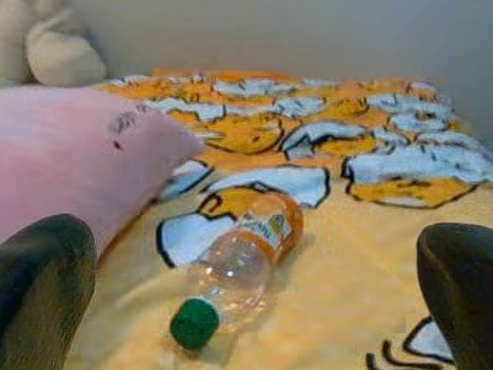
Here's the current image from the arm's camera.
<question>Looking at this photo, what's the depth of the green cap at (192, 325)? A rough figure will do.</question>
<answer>34 centimetres</answer>
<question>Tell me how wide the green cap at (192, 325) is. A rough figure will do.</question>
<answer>3 centimetres</answer>
